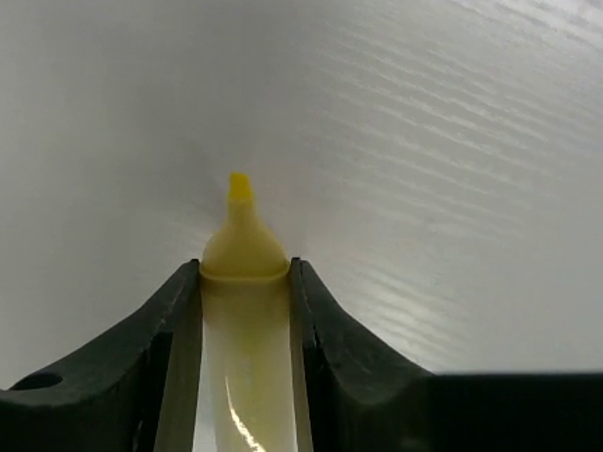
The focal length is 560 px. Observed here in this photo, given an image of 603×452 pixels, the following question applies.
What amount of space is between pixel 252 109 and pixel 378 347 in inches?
3.71

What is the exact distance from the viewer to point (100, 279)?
186mm

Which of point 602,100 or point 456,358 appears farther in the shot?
point 456,358

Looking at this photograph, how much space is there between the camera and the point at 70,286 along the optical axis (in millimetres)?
188

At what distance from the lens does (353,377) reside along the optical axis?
0.246 feet

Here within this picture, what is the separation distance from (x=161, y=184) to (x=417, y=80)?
0.274 ft

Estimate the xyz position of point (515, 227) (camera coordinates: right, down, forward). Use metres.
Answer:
(0.066, 0.000, 0.175)

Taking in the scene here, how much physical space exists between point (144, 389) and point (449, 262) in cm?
12.4

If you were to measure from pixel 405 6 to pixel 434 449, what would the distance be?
5.51 inches

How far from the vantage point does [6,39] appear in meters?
0.156

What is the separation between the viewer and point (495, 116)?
162 millimetres

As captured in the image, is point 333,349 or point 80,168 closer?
point 333,349

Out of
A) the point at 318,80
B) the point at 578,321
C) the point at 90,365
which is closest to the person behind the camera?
the point at 90,365

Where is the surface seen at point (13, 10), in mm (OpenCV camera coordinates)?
(-84, -63, 152)

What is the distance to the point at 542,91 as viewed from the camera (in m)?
0.159

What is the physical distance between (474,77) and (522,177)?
0.034m

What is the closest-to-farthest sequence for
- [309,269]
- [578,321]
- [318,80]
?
[309,269], [318,80], [578,321]

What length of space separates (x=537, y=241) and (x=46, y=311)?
0.546 ft

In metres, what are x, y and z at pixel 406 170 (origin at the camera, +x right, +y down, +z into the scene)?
(0.031, -0.017, 0.169)

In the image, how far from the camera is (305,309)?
4.25 inches

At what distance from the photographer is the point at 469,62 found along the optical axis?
0.156 m

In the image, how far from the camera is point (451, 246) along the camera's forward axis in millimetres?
178

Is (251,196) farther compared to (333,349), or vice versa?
(251,196)
